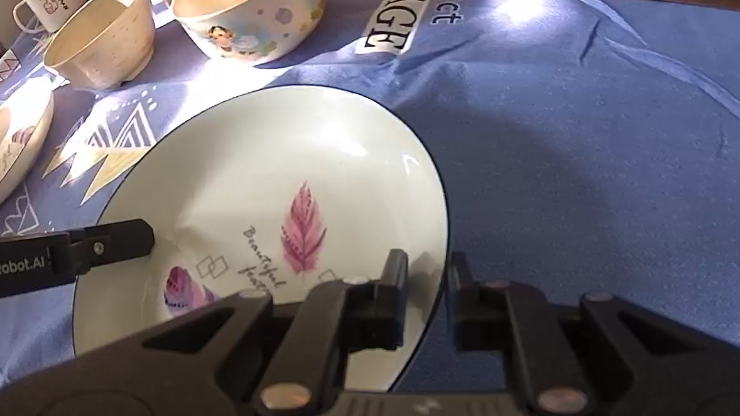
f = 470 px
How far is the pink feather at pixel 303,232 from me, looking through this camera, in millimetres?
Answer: Somewhere near 180 millimetres.
